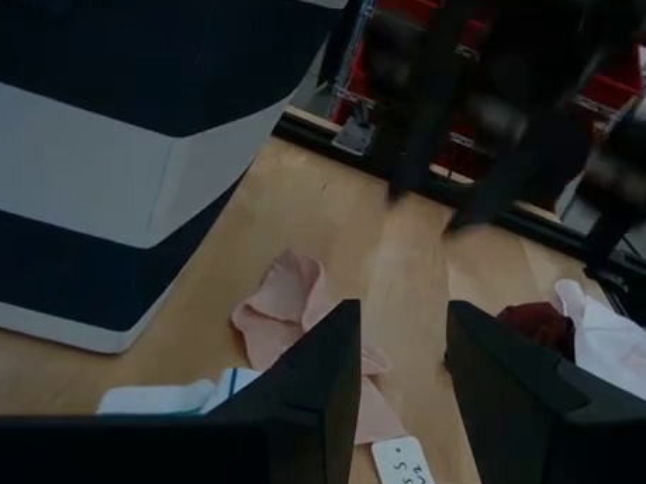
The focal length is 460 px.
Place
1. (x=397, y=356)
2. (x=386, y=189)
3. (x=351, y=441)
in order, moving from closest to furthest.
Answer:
(x=351, y=441)
(x=397, y=356)
(x=386, y=189)

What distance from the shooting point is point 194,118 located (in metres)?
0.20

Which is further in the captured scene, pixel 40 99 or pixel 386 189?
pixel 386 189

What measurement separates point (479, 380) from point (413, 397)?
26.7cm

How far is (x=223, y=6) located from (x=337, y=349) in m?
0.14

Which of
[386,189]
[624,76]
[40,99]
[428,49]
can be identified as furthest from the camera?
[624,76]

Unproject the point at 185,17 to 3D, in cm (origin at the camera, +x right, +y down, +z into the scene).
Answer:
(-5.0, -8.2, 17.1)

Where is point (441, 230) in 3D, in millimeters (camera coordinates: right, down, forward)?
(160, -16, 605)

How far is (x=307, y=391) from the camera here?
2.53 inches

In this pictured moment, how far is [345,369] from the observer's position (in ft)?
0.24

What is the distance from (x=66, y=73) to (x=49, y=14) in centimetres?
2.1

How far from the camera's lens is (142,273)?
0.820 feet

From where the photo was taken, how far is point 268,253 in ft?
1.42

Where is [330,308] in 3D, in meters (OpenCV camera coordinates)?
(0.007, 0.057, 0.390)

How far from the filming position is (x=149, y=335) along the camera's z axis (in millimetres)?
309

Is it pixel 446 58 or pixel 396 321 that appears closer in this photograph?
pixel 446 58

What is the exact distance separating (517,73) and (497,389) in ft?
0.68

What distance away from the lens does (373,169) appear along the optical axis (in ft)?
2.28

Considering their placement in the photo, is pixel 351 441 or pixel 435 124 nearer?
pixel 351 441

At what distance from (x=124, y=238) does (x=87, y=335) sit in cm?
8.2

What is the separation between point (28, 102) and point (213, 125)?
7.2 cm

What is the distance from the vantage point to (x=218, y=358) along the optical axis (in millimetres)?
310

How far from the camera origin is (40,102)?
0.20 metres
